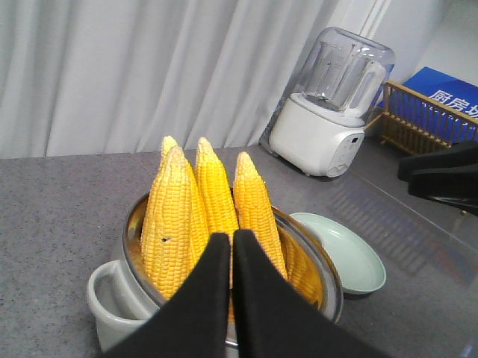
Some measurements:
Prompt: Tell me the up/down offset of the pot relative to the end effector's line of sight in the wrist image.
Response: down by 15.1 cm

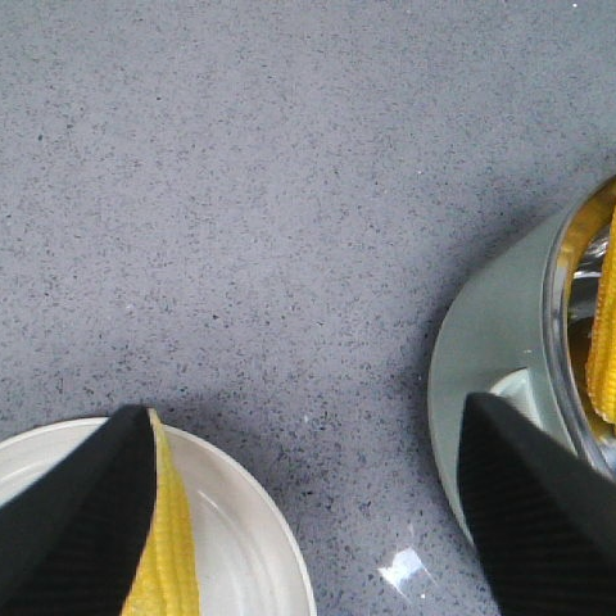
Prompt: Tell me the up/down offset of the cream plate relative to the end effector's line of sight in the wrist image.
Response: down by 16.8 cm

